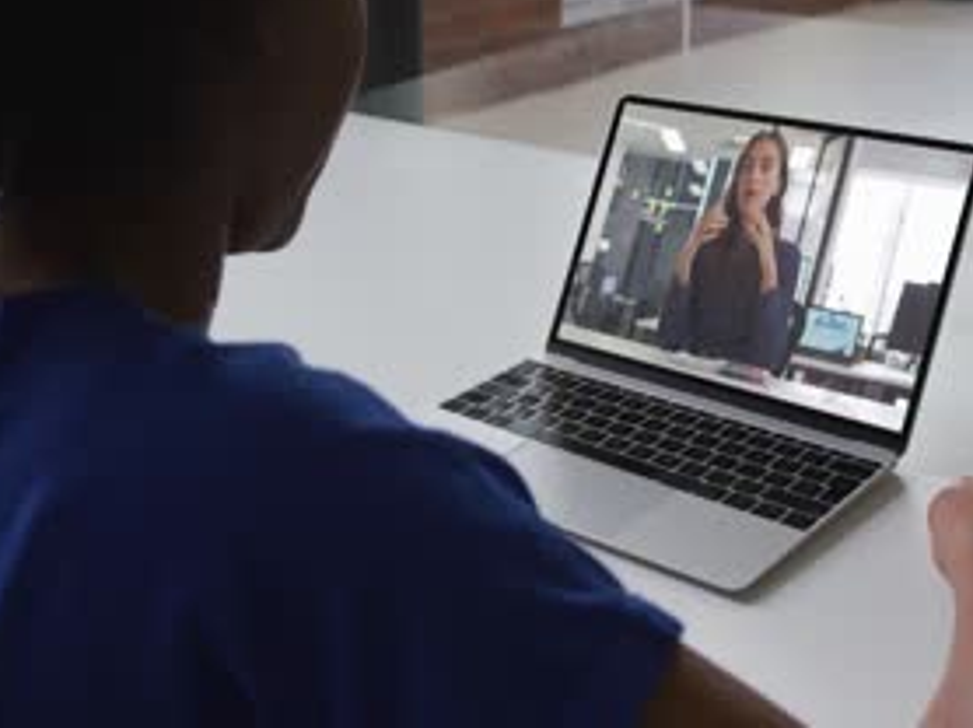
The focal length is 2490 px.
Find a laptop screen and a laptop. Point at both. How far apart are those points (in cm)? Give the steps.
Laptop screen: pixel (771, 257), depth ~ 160.7 cm
Laptop: pixel (719, 341), depth ~ 160.8 cm
Offset across the image ~ 6.4 cm
Depth offset = 160.8 - 160.7 = 0.1 cm
Total distance = sqrt(offset across the image**2 + depth offset**2) = sqrt(6.4**2 + 0.1**2) = 6.4 cm
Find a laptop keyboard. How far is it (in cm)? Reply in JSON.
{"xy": [670, 442], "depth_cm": 154.2}
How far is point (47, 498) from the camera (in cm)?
105.8
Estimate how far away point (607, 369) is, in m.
1.65
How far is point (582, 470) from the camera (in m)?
1.52
